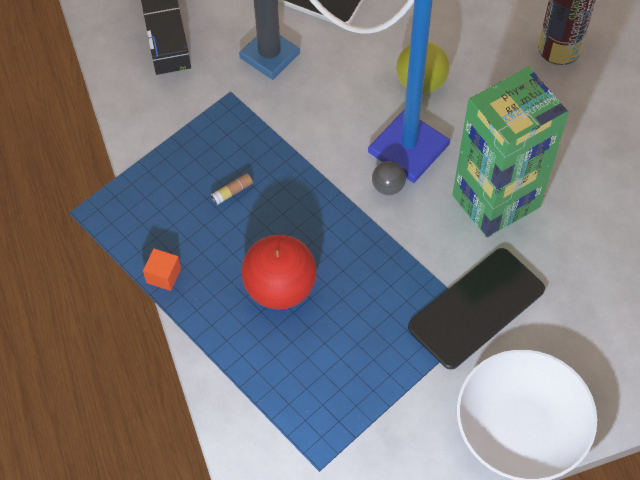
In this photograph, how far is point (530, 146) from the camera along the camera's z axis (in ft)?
4.144

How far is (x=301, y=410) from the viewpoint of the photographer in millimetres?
1304

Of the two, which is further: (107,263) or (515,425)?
(107,263)

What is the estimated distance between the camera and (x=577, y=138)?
1.465 m

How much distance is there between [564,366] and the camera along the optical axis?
4.215ft

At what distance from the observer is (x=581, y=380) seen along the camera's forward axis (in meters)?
1.277

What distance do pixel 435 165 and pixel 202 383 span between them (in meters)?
0.381

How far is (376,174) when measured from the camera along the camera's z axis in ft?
4.612

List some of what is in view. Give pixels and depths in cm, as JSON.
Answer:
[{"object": "battery", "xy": [231, 189], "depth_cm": 142.0}, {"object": "cube", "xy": [162, 269], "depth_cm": 135.3}]

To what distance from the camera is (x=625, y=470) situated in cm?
222.1

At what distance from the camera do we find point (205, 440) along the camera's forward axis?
4.232 ft

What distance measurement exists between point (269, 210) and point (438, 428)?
0.324 metres

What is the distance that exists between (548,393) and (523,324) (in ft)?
0.285

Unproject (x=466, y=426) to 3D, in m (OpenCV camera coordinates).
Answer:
(0.152, 0.194, 1.269)

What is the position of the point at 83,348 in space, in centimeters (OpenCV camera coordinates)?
(-45.4, 20.8, 234.7)

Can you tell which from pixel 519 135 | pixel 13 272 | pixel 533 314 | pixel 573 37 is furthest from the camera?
pixel 13 272

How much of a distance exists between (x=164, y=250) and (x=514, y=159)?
0.413 m

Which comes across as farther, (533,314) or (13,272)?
(13,272)
